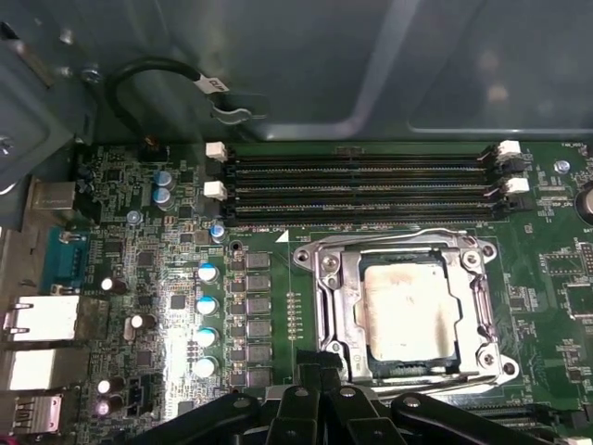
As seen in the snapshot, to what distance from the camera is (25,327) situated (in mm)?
139

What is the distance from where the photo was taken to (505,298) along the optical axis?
182 millimetres

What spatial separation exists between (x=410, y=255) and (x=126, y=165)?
153 millimetres

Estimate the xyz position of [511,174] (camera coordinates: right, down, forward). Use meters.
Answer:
(0.111, -0.027, 0.186)

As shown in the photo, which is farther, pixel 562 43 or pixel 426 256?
pixel 426 256

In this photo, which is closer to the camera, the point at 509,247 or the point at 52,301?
the point at 52,301

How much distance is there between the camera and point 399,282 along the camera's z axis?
0.568 feet

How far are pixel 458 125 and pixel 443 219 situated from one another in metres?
0.052

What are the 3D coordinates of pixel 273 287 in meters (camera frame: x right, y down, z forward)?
(-0.010, 0.029, 0.178)

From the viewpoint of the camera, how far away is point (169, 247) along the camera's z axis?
180 mm

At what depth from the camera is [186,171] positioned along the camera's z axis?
0.192m

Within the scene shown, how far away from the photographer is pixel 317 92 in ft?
0.551

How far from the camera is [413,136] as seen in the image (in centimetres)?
20.2

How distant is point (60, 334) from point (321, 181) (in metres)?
0.133

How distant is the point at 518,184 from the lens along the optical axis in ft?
0.587

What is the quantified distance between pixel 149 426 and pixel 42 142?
0.124 metres

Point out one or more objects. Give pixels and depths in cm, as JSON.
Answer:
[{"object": "cpu", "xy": [408, 311], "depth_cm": 17.0}]
